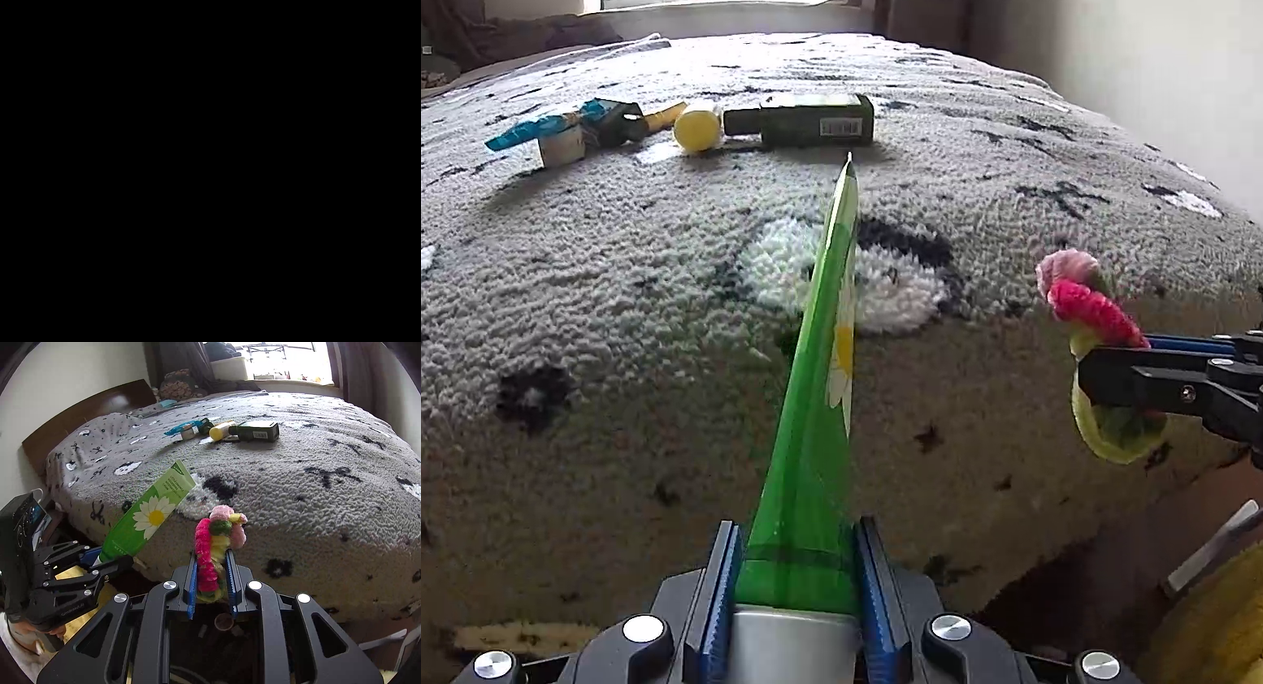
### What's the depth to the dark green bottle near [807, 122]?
325 millimetres

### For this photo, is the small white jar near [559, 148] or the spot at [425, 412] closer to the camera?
the spot at [425, 412]

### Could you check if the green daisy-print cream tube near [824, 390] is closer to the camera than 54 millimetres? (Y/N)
N

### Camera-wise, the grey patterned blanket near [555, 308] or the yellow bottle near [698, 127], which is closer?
the grey patterned blanket

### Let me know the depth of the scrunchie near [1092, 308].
147 millimetres

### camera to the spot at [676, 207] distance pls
238 millimetres

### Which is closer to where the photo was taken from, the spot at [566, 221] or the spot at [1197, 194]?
the spot at [566, 221]

